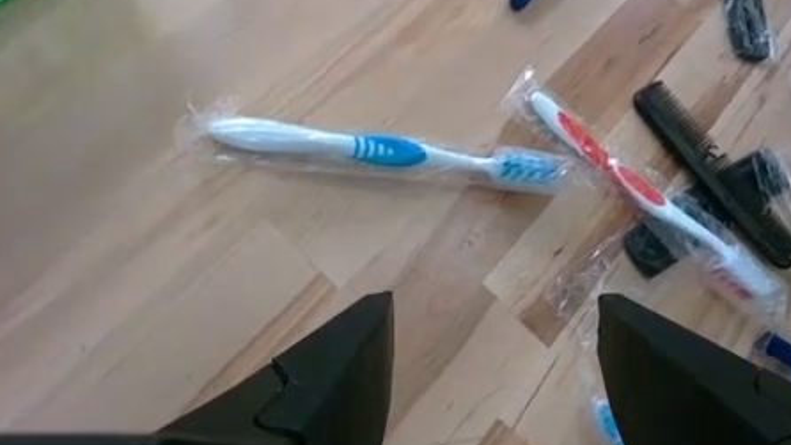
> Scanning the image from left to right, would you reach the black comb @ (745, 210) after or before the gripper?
after
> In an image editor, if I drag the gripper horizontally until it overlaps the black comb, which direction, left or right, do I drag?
right
